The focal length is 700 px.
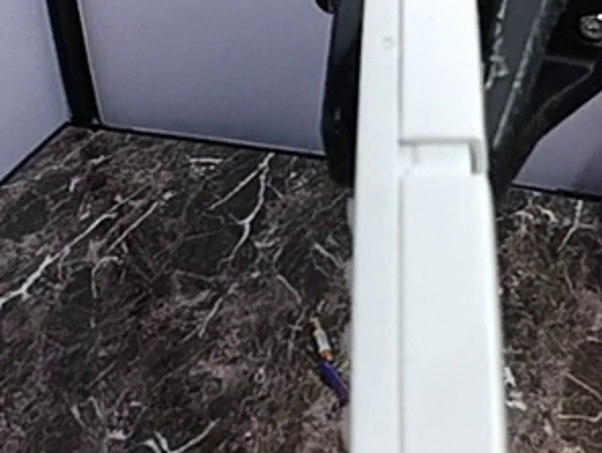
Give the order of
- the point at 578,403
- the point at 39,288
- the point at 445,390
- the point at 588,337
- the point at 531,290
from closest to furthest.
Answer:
the point at 445,390 → the point at 578,403 → the point at 588,337 → the point at 531,290 → the point at 39,288

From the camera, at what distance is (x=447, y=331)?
0.068 metres

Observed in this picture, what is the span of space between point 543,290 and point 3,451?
469 mm

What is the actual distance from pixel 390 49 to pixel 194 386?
1.575 feet

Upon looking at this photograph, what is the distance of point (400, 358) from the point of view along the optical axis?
0.222ft

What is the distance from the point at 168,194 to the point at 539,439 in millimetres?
455

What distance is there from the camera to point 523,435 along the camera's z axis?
0.468 m

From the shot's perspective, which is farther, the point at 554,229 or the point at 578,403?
the point at 554,229

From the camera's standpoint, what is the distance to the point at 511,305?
57.3cm

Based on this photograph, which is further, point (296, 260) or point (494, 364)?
point (296, 260)

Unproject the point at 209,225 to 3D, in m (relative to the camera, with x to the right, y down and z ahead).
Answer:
(-0.091, -0.001, 0.695)

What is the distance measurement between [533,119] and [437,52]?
53 millimetres

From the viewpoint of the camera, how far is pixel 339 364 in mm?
539

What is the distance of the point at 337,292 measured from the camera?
60.4cm

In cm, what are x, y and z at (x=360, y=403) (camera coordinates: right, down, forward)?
(0.6, 1.7, 6.7)

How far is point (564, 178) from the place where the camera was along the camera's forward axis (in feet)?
2.504

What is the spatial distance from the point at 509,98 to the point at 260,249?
55.9 centimetres

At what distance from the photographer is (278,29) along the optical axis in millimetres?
788

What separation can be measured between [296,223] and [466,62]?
0.603m

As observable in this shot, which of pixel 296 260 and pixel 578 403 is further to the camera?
pixel 296 260

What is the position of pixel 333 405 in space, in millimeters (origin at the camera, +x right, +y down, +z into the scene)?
(22, 132, 509)

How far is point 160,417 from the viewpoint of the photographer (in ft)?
1.681

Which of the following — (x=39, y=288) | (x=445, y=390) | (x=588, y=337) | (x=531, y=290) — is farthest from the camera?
(x=39, y=288)
